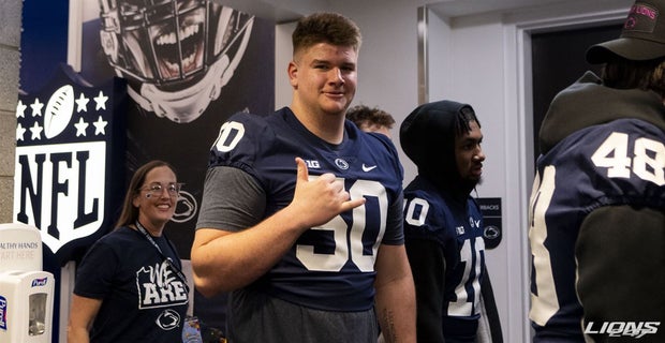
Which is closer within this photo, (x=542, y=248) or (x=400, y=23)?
(x=542, y=248)

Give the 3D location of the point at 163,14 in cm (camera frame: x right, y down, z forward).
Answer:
(-88, -82, 357)

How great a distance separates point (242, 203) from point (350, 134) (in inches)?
15.8

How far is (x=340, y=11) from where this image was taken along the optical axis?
118 inches

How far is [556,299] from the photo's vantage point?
127 cm

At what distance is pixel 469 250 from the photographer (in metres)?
2.12

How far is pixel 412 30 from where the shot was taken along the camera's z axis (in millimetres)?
2834

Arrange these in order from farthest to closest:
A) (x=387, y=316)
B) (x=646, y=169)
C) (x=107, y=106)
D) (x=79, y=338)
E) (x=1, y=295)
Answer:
(x=107, y=106), (x=79, y=338), (x=387, y=316), (x=1, y=295), (x=646, y=169)

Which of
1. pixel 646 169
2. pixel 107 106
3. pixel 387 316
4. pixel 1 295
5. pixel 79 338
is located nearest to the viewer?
pixel 646 169

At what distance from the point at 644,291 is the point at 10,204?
59.9 inches

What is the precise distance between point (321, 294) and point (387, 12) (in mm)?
1709

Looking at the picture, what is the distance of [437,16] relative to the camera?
2895mm

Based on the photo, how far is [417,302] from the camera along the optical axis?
196 cm

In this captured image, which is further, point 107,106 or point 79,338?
point 107,106

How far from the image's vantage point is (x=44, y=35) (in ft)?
13.7

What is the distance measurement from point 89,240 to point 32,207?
0.52 metres

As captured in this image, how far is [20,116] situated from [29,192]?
47cm

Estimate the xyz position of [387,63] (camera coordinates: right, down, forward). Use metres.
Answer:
(0.23, -0.46, 2.88)

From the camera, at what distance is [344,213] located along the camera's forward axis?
153 centimetres

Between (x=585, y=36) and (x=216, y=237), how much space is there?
6.76 feet

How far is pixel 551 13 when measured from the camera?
111 inches

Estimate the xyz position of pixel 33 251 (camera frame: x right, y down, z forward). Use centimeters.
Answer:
(-70, 19, 159)
